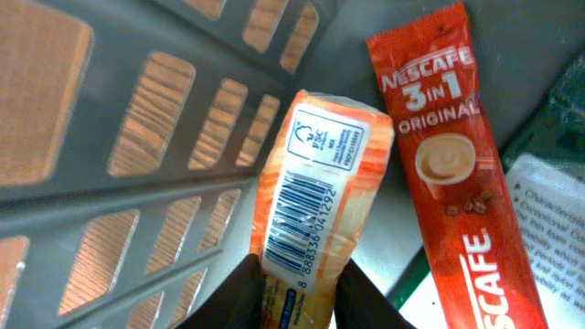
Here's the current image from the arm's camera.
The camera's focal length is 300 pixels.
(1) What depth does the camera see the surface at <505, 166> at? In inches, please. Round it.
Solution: 4
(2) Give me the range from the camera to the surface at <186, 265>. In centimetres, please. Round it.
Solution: 10
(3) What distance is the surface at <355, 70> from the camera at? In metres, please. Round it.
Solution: 0.11
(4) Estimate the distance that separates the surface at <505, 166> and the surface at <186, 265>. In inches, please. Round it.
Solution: 5
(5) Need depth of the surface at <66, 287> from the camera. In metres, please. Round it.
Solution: 0.06
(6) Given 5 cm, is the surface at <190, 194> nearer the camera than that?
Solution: No.
